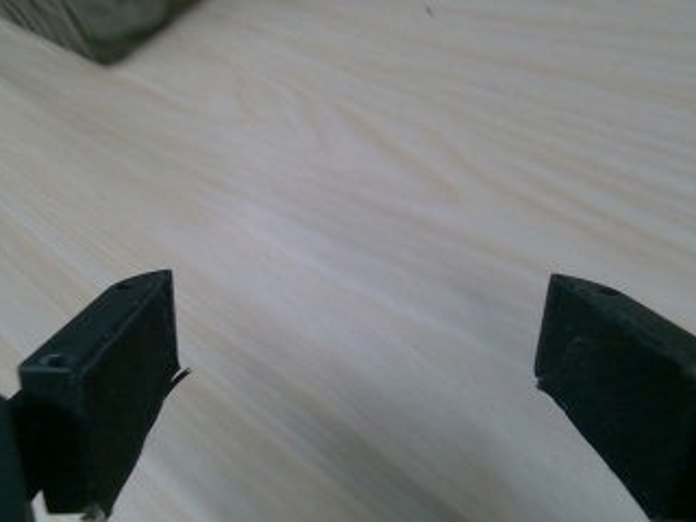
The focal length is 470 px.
Tell me how far into the scene the surface at (168, 55) sits, measured from the camera. Roughly is fine.
around 235 mm
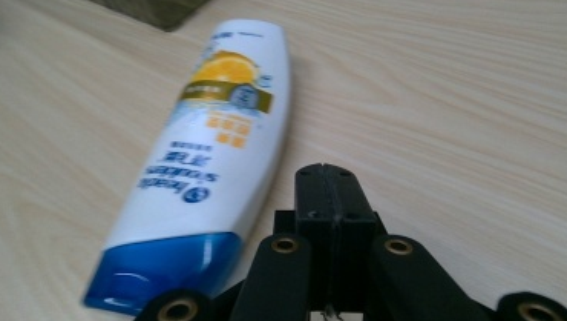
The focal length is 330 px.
Tell me how far into the scene the surface at (164, 152) sits, measured from the camera. Roughly is fine.
around 151 mm
